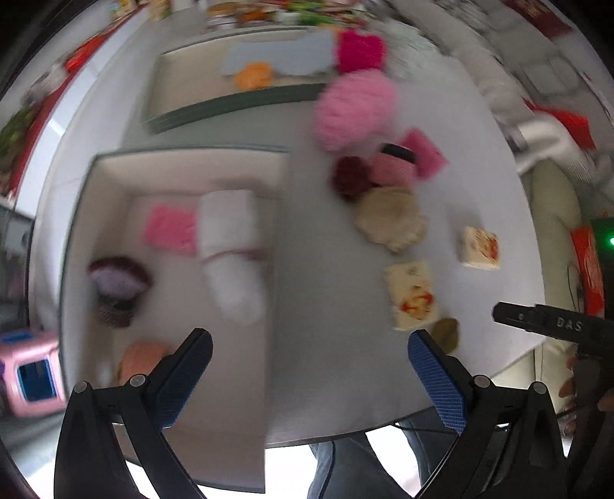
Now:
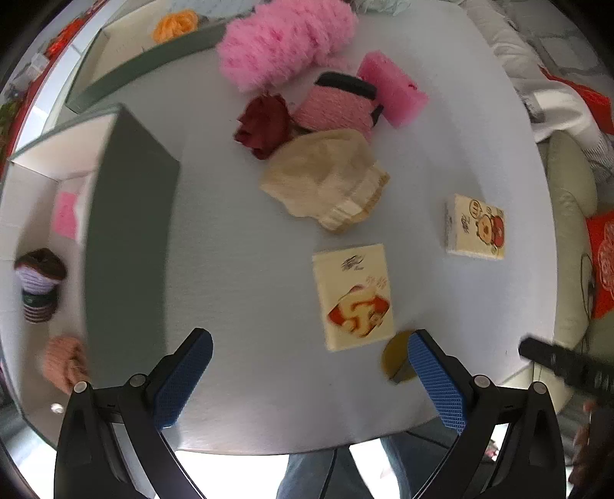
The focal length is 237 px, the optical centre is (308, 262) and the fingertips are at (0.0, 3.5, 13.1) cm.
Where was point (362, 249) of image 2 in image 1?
[416, 263]
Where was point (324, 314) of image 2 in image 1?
[395, 306]
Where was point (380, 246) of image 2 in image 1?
[426, 261]
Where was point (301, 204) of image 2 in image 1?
[380, 234]
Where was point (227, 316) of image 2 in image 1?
[329, 311]
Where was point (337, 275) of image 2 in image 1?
[403, 279]
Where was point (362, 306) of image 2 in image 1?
[419, 299]
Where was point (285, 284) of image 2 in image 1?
[368, 287]
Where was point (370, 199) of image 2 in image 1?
[422, 230]
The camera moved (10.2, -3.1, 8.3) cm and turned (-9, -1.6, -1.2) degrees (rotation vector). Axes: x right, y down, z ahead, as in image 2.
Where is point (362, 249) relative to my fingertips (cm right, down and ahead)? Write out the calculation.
Same point in image 1: (416, 263)
Lens distortion: too large to triangulate
Depth ≈ 19.7 cm
Right of the camera = (x - centre x) · depth / focal length = (362 - 308) · 19.7 / 237 = 4.5 cm
Down from the camera = (y - centre y) · depth / focal length = (249 - 262) · 19.7 / 237 = -1.1 cm
From the fingertips = (right, down, depth) - fingertips = (4.5, -1.1, 19.7) - (0.0, 3.5, 13.1) = (4.5, -4.6, 6.6) cm
Between the fingers? no
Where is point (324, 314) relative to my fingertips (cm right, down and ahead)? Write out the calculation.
Same point in image 1: (395, 306)
Lens distortion: too large to triangulate
Depth ≈ 19.4 cm
Right of the camera = (x - centre x) · depth / focal length = (324 - 308) · 19.4 / 237 = 1.3 cm
Down from the camera = (y - centre y) · depth / focal length = (314 - 262) · 19.4 / 237 = 4.3 cm
From the fingertips = (right, down, depth) - fingertips = (1.3, 4.3, 19.4) - (0.0, 3.5, 13.1) = (1.3, 0.8, 6.3) cm
Between the fingers? no
